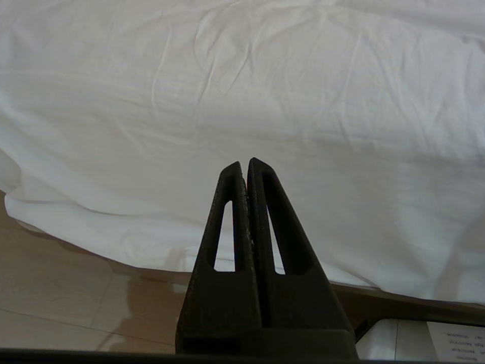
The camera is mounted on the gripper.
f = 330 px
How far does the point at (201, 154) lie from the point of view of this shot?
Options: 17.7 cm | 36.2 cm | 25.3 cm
36.2 cm
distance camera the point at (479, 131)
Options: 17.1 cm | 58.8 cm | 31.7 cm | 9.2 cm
31.7 cm
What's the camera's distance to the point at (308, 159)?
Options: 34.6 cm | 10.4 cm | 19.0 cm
34.6 cm
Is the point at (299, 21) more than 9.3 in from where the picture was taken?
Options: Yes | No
Yes
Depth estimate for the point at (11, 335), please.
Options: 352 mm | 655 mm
655 mm
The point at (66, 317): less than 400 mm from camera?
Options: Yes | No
No
